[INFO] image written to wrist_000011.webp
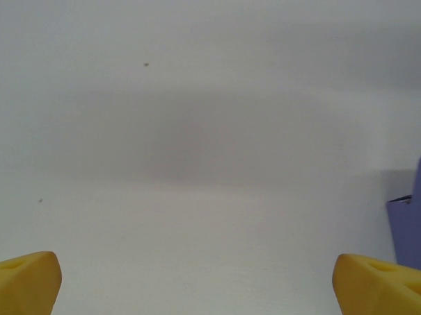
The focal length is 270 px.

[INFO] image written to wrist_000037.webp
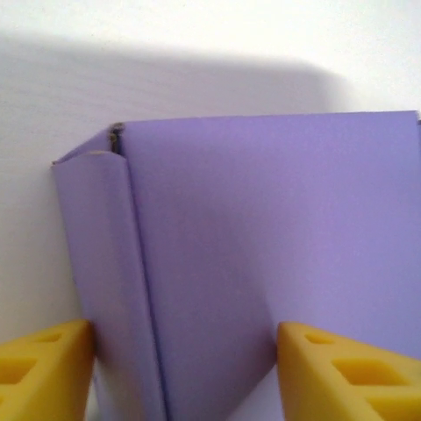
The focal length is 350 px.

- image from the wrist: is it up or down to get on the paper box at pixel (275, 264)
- up
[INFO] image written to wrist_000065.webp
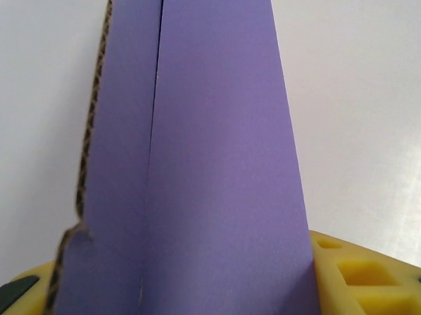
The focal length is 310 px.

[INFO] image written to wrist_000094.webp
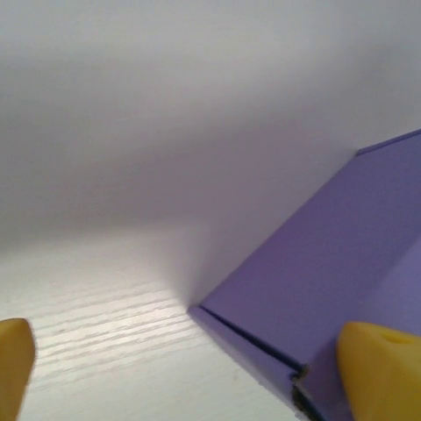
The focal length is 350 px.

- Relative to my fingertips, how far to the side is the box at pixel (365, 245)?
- right by 64mm
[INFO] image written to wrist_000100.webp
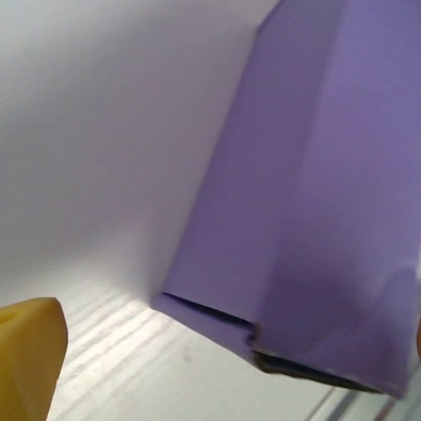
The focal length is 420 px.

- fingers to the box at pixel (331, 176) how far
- 39mm
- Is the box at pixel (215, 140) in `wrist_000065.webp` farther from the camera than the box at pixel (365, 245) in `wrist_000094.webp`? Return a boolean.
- false
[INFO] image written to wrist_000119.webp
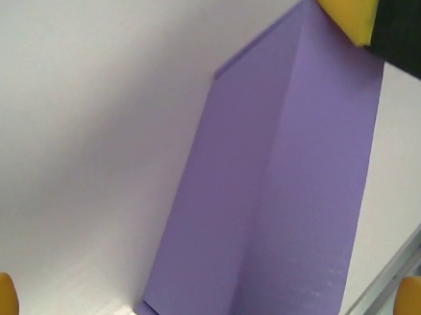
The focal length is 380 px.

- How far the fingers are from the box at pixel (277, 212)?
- 43mm
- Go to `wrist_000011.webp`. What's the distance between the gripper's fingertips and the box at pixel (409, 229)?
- 208mm
